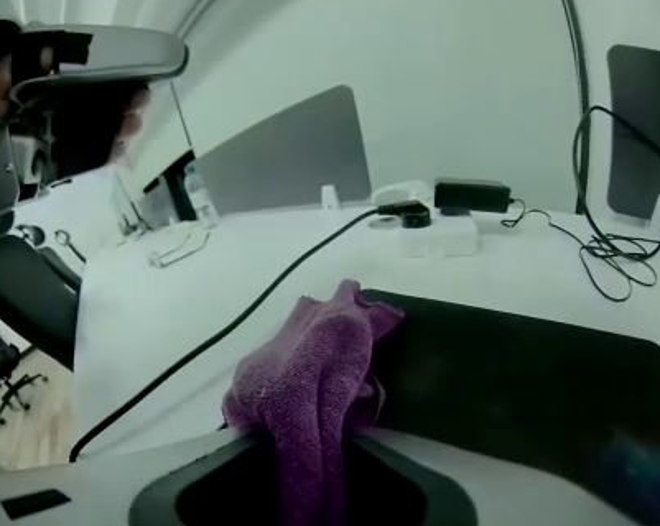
Distance of the point at (511, 242) from the lens, in inches? Just the number.

10.7

I want to know how far the point at (366, 244) is from the point at (300, 451). In inches, please. Just the number.

11.5

How far from the camera would you say the point at (300, 451) is, in inches? Just the number.

3.1

Could you work out the distance between the point at (504, 354) and the point at (262, 166), in inches? Just the number.

27.7

